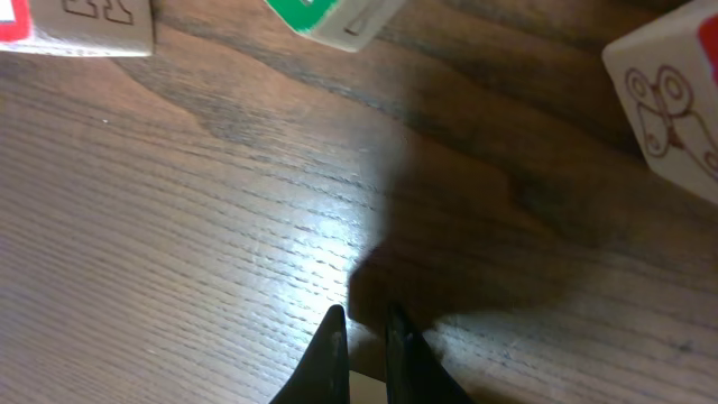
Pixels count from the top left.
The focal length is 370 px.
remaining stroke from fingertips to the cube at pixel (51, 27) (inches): 0.2
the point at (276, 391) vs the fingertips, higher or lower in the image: lower
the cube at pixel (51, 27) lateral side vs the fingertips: left
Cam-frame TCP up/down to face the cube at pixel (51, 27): up
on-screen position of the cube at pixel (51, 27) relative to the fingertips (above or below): above
